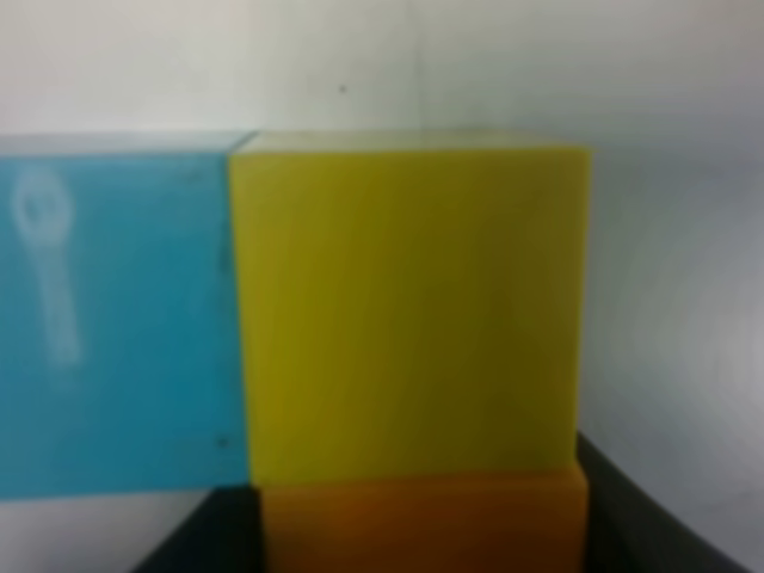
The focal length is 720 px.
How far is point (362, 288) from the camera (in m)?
0.082
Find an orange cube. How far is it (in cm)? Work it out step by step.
Pixel: (424, 519)
Opposite edges: (265, 543), (586, 516)
Size in the image = √((586 − 265)² + (543 − 516)²) = 322 px
True size ≈ 3.9 cm
Depth = focal length × true size / size in the image = 720 × 3.9 / 322 = 8.7 cm
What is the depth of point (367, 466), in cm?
8.7
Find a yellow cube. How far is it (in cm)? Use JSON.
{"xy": [406, 310], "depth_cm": 8.3}
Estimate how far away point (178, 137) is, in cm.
10.9
